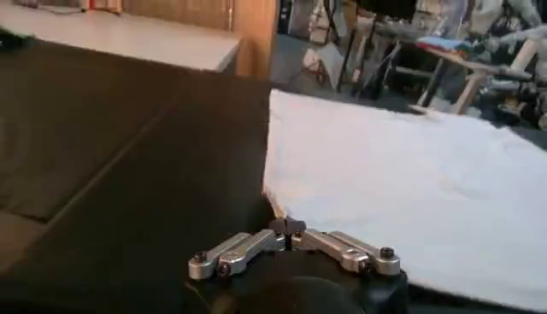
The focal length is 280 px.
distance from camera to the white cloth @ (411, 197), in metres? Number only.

0.376

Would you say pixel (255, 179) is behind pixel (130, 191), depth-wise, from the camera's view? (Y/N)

Y.

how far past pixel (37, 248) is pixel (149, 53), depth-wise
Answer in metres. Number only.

0.523

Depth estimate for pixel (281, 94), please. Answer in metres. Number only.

0.632

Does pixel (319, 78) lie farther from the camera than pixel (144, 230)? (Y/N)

Y.

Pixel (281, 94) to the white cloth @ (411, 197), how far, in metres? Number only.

0.361

